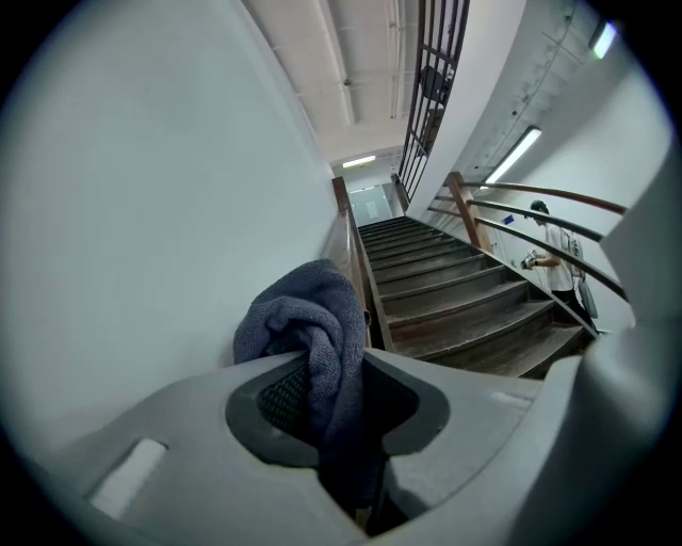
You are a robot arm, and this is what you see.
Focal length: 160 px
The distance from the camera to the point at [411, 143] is two hundred twenty-two centimetres.
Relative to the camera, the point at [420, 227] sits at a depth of two hundred forty-nine centimetres.
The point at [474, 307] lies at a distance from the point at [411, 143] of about two hundred eighty-two centimetres.
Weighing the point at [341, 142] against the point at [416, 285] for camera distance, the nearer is the point at [416, 285].
